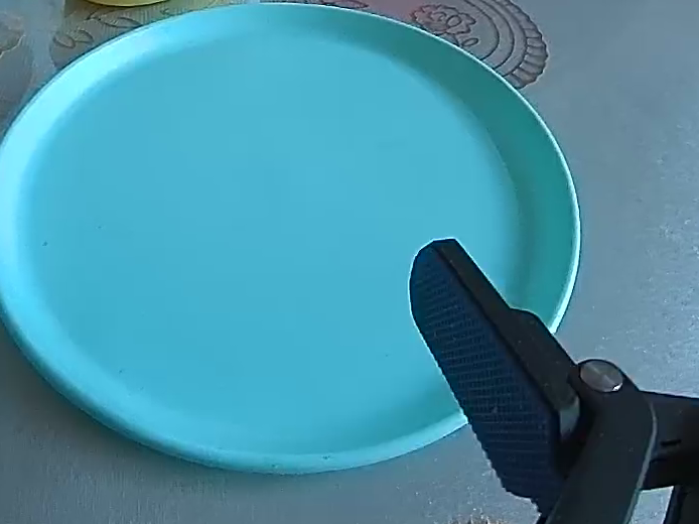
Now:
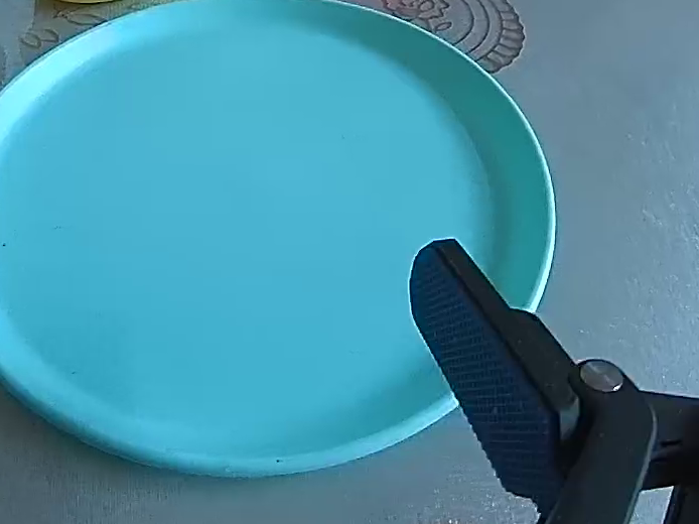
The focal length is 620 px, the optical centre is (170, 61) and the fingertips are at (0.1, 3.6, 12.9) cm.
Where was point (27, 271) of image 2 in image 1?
[66, 270]
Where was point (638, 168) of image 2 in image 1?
[655, 184]
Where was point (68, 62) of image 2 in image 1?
[106, 65]
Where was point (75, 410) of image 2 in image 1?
[119, 407]
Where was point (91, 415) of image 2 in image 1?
[135, 412]
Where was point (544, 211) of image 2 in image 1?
[570, 225]
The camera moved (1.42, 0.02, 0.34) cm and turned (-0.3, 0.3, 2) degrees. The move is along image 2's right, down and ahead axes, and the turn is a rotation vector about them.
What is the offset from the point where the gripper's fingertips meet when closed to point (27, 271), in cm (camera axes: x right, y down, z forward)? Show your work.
Same point in image 1: (66, 270)
Lens distortion: too large to triangulate
Depth by eye ≈ 18.2 cm
Right of the camera ≈ -4.5 cm
Down from the camera ≈ 6.5 cm
Offset = (right, down, depth) − fingertips = (-4.5, 6.5, 18.2) − (0.1, 3.6, 12.9) = (-4.6, 2.9, 5.3) cm
Between the fingers? no
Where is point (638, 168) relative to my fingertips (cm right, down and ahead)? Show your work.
Same point in image 1: (655, 184)
Lens distortion: too large to triangulate
Depth by eye ≈ 18.3 cm
Right of the camera ≈ 17.7 cm
Down from the camera ≈ 4.0 cm
Offset = (right, down, depth) − fingertips = (17.7, 4.0, 18.3) − (0.1, 3.6, 12.9) = (17.6, 0.4, 5.4) cm
Between the fingers? no
